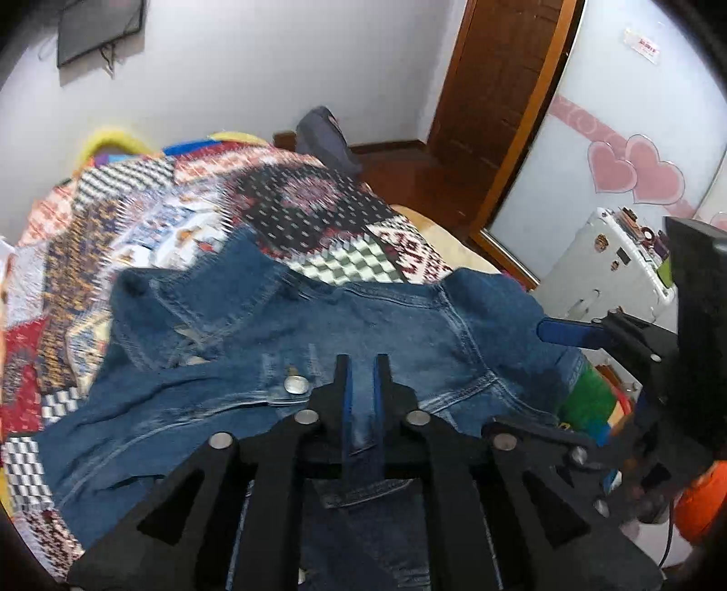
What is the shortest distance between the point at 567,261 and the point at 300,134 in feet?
4.502

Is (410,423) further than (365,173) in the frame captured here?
No

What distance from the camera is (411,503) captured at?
0.579 feet

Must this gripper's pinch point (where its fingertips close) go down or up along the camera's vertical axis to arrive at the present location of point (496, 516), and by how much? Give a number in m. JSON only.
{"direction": "down", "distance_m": 0.025}

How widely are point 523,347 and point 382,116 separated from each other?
189.0 centimetres

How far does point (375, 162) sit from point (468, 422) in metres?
1.826

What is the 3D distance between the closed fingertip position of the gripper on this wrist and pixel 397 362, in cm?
14.5

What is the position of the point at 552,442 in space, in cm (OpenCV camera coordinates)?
(7.9, 6.3, 8.6)

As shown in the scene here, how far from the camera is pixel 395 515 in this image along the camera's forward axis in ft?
0.553

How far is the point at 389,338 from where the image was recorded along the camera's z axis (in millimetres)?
282

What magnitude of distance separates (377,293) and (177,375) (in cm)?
22.6

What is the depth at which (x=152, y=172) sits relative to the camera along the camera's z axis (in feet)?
1.322

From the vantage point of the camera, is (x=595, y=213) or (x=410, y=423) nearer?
(x=410, y=423)

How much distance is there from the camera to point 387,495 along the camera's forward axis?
0.182m

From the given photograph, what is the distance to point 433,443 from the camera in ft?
0.230

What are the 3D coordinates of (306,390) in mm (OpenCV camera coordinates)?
(-52, 85, 229)

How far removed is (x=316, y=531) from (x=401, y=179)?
177.9 centimetres

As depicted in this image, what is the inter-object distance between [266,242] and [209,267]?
0.332 feet

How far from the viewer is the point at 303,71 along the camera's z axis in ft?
3.610

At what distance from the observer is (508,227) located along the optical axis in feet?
3.846

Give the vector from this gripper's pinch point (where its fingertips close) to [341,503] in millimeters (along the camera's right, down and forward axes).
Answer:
(-19, 134, 46)

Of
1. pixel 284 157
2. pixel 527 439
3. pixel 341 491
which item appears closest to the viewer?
pixel 527 439

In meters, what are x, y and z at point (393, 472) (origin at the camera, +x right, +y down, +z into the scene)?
(0.008, 0.053, 0.070)

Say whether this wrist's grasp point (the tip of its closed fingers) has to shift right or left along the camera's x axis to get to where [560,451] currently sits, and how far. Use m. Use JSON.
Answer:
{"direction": "right", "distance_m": 0.081}

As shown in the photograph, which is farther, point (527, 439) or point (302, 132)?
point (302, 132)

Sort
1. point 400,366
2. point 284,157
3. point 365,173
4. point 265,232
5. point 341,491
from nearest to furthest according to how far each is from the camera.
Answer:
point 341,491 < point 400,366 < point 265,232 < point 284,157 < point 365,173

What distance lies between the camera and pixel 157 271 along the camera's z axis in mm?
239
